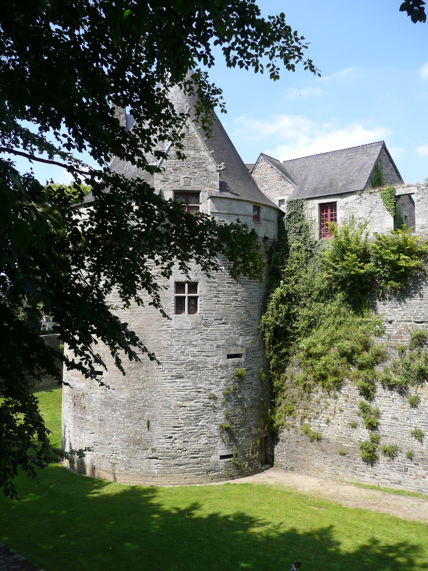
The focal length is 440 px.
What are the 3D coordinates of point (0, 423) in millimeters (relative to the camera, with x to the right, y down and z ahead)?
(-2651, 1717, 5488)

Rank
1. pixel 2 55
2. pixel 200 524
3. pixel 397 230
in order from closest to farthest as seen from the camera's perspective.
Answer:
1. pixel 2 55
2. pixel 200 524
3. pixel 397 230

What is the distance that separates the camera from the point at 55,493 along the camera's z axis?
11883 millimetres

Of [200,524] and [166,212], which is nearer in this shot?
[166,212]

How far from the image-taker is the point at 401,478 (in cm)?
1195

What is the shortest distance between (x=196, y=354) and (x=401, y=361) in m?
5.78

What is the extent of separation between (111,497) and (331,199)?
1105cm

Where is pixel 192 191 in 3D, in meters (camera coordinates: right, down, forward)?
(-0.64, -2.78, 13.15)

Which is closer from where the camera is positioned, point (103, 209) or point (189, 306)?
point (103, 209)

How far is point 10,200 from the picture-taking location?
216 cm

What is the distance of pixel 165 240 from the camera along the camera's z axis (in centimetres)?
683

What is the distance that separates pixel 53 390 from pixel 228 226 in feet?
65.2

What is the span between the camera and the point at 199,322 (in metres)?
13.0

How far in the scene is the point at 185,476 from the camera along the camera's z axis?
489 inches

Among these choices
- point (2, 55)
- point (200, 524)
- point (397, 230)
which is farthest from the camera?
point (397, 230)

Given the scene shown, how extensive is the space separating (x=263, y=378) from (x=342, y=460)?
3269mm

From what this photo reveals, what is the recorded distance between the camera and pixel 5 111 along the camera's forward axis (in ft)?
18.1

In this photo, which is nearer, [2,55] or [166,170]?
[2,55]

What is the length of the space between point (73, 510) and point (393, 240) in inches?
434

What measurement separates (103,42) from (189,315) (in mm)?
8241

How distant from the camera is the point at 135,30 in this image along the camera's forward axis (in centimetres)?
421

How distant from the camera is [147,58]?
652 centimetres

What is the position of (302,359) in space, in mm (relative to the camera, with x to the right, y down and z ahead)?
(2795, 2346, 13914)
